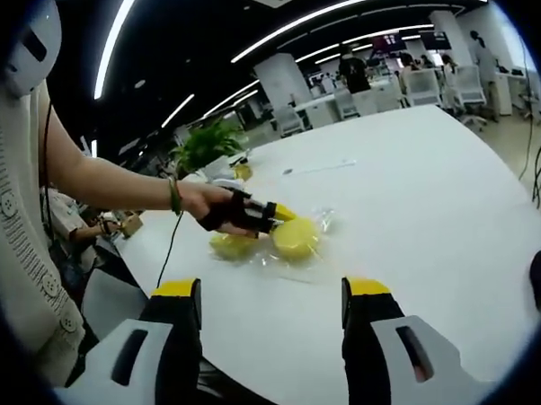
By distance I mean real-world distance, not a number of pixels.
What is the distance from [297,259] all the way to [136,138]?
20.296 ft

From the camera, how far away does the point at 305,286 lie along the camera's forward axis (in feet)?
0.866

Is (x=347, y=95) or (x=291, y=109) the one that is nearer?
(x=347, y=95)

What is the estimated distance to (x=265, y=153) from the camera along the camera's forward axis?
3.687ft

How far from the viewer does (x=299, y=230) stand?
0.321 m

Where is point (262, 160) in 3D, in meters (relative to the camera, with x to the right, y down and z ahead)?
(-0.042, -0.229, 1.014)

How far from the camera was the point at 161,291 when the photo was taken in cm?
8.3

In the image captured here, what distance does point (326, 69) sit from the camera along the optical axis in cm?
439.7

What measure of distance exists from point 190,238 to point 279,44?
5.598 metres

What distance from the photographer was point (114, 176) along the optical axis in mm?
241

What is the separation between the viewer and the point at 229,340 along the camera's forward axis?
0.227 m

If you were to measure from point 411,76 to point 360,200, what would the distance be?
2530mm

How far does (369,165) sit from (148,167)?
5976mm

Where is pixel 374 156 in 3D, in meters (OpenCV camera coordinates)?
(0.307, -0.134, 0.491)

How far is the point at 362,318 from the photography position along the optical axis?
6.6cm

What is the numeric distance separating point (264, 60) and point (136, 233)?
5.559 metres

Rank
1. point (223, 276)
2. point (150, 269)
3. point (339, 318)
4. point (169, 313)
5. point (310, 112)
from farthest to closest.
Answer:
1. point (310, 112)
2. point (150, 269)
3. point (223, 276)
4. point (339, 318)
5. point (169, 313)

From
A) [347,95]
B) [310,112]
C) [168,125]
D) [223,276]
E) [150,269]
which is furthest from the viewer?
[168,125]

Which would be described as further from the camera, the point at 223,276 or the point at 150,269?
the point at 150,269

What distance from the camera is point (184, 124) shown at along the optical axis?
4.953m

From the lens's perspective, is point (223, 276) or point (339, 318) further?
point (223, 276)

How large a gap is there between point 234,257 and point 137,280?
1.423 ft

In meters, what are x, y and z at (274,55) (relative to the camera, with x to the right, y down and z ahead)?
(0.114, -4.255, 4.284)
